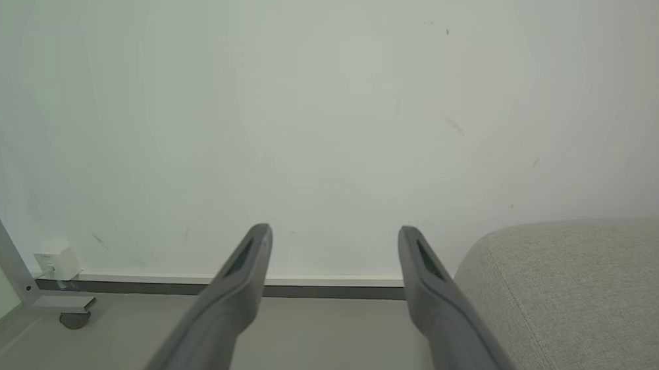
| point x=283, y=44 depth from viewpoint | 24.2 inches |
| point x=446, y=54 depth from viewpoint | 22.7 inches |
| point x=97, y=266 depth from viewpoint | 35.2 inches |
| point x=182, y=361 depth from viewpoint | 2.4 inches |
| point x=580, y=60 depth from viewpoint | 21.3 inches |
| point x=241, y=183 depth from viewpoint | 28.8 inches |
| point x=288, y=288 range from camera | 32.2 inches |
